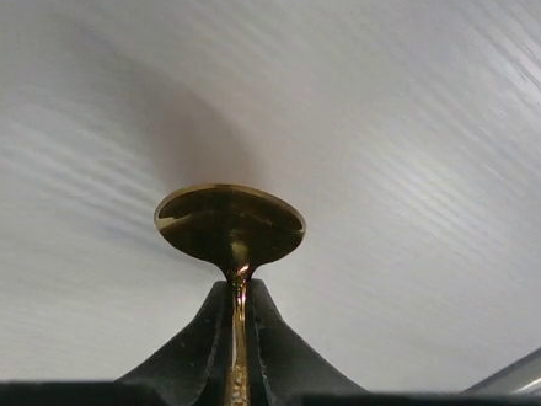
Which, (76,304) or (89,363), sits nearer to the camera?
(76,304)

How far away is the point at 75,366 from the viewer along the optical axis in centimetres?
17.1

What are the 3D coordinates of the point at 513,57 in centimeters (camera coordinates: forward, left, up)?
(11.6, -5.7, 3.4)

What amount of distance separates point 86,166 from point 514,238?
0.138 m

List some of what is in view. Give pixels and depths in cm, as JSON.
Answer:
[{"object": "gold spoon", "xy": [229, 224], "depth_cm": 12.1}]

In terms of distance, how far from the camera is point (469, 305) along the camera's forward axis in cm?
18.9

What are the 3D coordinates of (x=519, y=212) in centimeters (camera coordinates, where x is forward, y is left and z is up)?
(15.6, -7.9, -0.3)

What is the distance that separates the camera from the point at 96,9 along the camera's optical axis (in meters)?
0.092

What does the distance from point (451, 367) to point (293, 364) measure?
0.171 meters

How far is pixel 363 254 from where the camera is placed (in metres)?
0.156

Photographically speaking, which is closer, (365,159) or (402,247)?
(365,159)

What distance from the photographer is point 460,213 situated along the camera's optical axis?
0.496 feet

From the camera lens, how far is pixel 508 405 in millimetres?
34

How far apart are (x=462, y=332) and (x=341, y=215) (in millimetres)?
101

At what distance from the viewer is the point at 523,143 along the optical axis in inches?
5.34

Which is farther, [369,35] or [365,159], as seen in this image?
[365,159]

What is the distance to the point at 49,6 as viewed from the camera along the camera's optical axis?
9.0 centimetres

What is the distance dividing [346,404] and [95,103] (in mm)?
91
